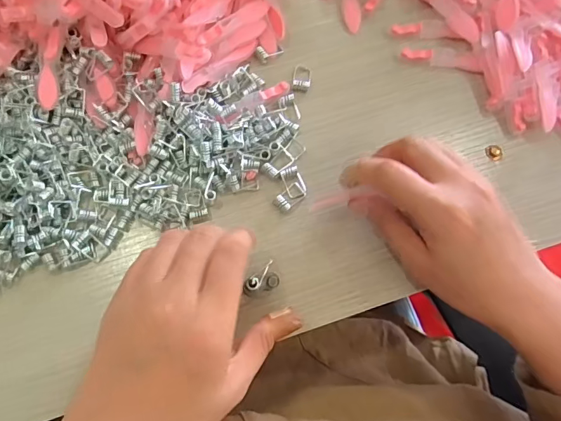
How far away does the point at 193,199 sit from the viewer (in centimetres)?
30.4

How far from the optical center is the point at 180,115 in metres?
0.30

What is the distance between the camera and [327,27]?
0.35m

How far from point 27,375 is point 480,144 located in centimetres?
36.0

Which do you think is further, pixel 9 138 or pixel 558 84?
pixel 558 84

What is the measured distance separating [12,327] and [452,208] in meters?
0.29

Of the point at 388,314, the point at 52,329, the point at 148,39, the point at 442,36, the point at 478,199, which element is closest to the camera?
the point at 478,199

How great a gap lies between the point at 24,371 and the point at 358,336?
0.875ft

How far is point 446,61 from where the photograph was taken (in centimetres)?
33.7

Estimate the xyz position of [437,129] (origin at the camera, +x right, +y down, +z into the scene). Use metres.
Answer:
(0.120, -0.063, 0.329)

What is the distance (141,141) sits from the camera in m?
0.30

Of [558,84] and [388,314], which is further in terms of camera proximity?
[388,314]

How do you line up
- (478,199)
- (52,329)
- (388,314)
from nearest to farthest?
(478,199), (52,329), (388,314)

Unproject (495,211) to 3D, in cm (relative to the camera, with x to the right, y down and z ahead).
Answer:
(12.0, 0.0, 24.4)

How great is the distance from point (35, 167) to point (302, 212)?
19.4 cm

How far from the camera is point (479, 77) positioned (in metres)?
0.33

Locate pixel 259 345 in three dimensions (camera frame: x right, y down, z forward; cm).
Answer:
(-1.2, 7.7, 24.3)

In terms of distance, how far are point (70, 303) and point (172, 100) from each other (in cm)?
16.0

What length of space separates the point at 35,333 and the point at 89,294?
1.71 inches

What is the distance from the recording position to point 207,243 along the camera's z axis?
0.23 metres

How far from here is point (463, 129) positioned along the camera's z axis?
12.89 inches

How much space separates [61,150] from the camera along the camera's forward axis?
0.30m
